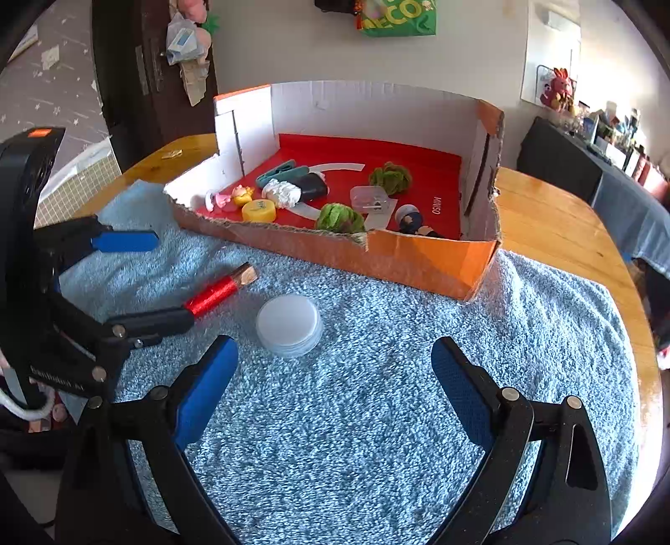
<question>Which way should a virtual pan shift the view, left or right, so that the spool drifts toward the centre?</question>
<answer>left</answer>
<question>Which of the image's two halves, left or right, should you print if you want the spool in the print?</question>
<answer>left</answer>
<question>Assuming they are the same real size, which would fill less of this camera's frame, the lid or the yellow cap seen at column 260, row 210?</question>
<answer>the yellow cap</answer>
